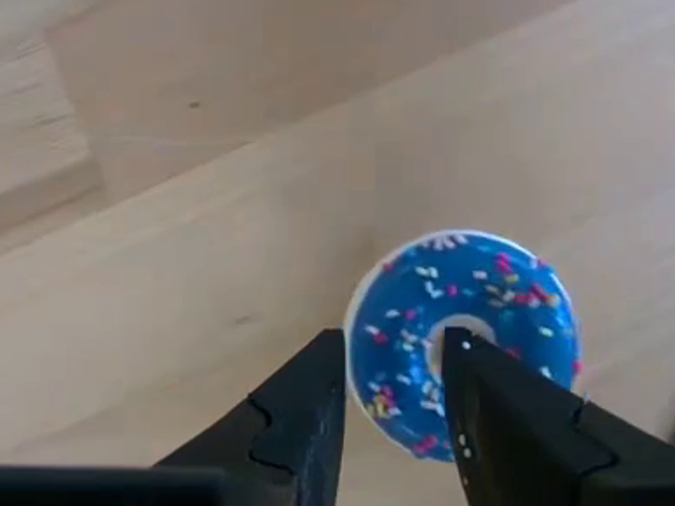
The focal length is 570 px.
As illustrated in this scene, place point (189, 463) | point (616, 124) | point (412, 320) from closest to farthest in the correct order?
point (189, 463) → point (412, 320) → point (616, 124)

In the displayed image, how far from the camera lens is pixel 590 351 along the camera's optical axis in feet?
0.416

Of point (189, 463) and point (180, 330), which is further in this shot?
point (180, 330)

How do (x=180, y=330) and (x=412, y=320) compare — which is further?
(x=180, y=330)

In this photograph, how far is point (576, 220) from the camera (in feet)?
0.415

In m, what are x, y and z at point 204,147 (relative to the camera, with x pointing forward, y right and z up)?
(0.129, -0.031, 0.024)

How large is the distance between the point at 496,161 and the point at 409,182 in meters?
0.020

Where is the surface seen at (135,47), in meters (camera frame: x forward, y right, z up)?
(0.129, -0.047, 0.048)

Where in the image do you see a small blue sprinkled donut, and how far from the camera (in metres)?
(515, 309), 0.106 metres

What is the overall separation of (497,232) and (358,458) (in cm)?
6.0

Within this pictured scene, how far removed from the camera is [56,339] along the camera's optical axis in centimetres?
13.2

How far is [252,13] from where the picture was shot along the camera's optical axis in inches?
5.04

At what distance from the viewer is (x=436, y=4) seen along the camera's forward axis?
127 mm

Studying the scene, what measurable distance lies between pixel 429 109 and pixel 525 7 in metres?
0.031

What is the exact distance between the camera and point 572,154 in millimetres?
126

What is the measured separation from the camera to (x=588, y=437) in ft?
0.212

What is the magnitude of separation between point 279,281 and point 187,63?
54 mm

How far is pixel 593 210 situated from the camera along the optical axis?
0.126 m
